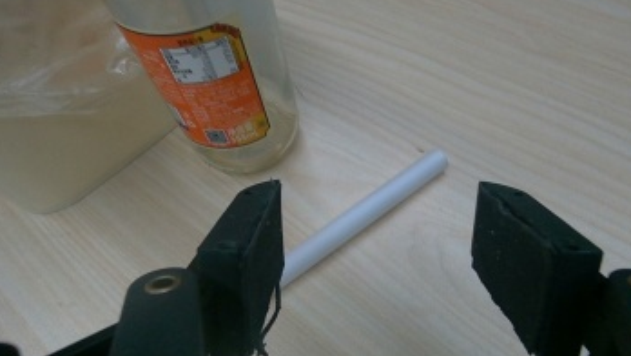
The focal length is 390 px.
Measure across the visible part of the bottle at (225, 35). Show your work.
Real span ≈ 6.0 cm
Edge pixels: (153, 80), (272, 7)
Span in pixels = √((272 − 153)² + (80 − 7)²) = 140 px
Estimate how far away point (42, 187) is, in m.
0.195
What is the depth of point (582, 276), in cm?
6.9
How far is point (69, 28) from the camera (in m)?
0.155
